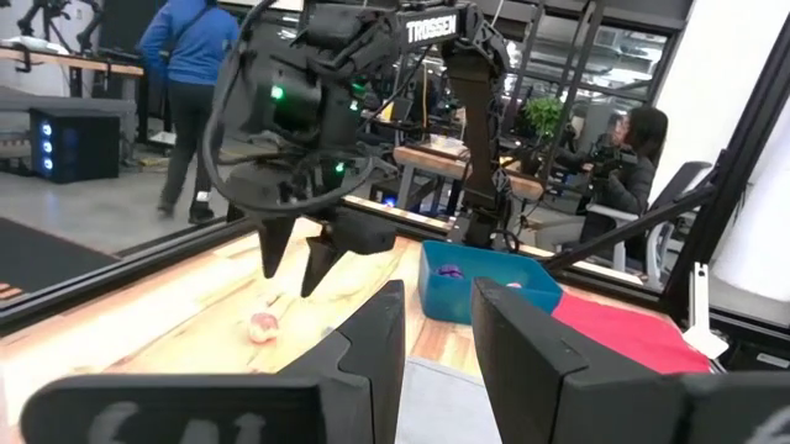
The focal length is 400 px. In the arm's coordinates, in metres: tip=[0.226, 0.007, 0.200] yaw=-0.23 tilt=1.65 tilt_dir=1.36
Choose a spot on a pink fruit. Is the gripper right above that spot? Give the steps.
Pink fruit: at (263, 326)
Where the gripper would land: below the picture
Gap right in the picture ≈ -0.107 m
Gap up in the picture ≈ 0.271 m
Picture right, in the arm's axes = (cos(yaw), sin(yaw)) = (cos(-0.23), sin(-0.23)) = (0.974, -0.228)
Picture up, in the arm's axes = (-sin(yaw), cos(yaw)) = (0.228, 0.974)
Move = gap right × picture right + gap up × picture up = -0.107 × (0.974, -0.228) + 0.271 × (0.228, 0.974) = (-0.042, 0.288) m
Goal = tip + move = (0.226, 0.007) + (-0.042, 0.288) = (0.184, 0.295) m
Distance to move = √((-0.042)² + 0.288²) = 0.291 m
Lined up (within 0.02 m)? 0.291 ≥ 0.02, so no
